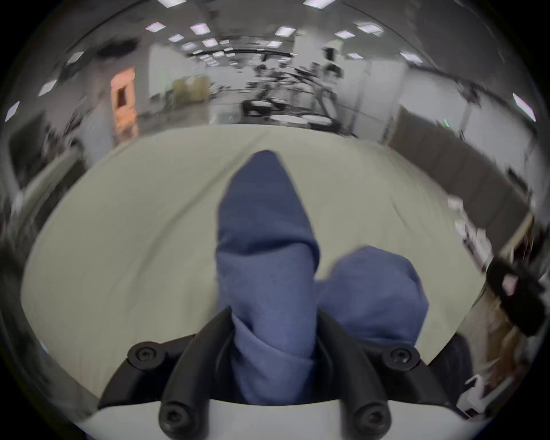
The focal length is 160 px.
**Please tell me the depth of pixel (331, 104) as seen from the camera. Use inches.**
79.3 in

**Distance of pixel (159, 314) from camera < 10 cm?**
no

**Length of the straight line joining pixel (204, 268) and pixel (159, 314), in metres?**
0.098 m

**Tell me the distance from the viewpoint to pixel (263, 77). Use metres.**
2.531 m

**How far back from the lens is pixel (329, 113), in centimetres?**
211.9 cm

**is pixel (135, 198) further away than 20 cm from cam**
yes

